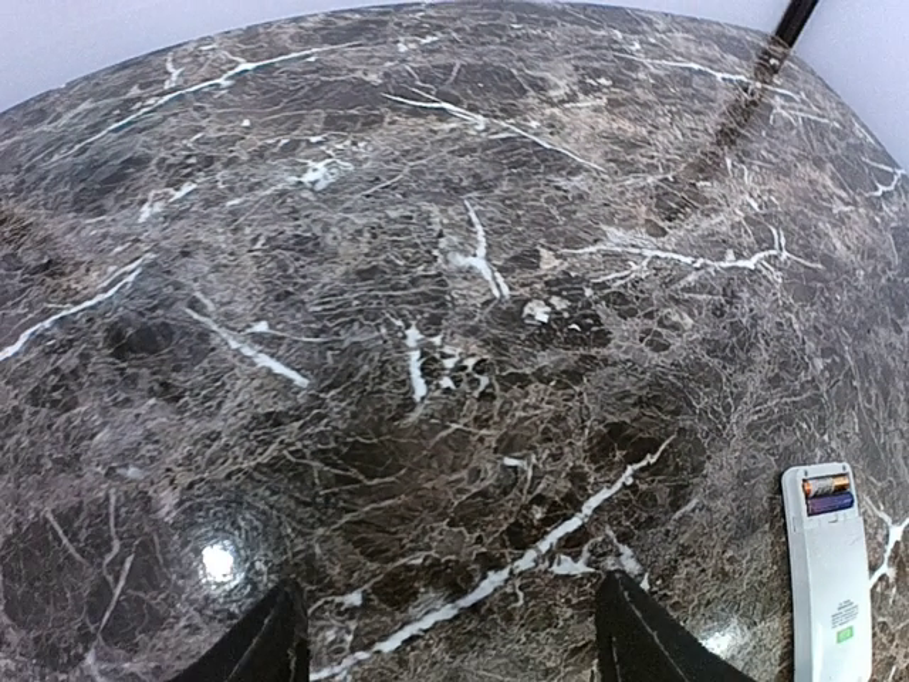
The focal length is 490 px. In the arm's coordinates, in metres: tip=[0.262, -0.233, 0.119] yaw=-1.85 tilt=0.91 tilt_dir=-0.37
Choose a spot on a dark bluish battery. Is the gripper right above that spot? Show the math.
Dark bluish battery: at (831, 503)
Going straight down, the gripper lands at: (424, 591)
Offset right in the image ≈ 0.224 m
Offset up in the image ≈ 0.017 m
Image right, in the arm's axes = (cos(yaw), sin(yaw)) = (cos(-1.85), sin(-1.85)) = (-0.276, -0.961)
Image up, in the arm's axes = (-sin(yaw), cos(yaw)) = (0.961, -0.276)
Move = offset right × image right + offset up × image up = 0.224 × (-0.276, -0.961) + 0.017 × (0.961, -0.276) = (-0.045, -0.220) m
Target = tip + move = (0.262, -0.233) + (-0.045, -0.220) = (0.217, -0.453) m
Distance to move = √((-0.045)² + (-0.220)²) = 0.225 m
Lined up (within 0.02 m)? 0.225 ≥ 0.02, so no
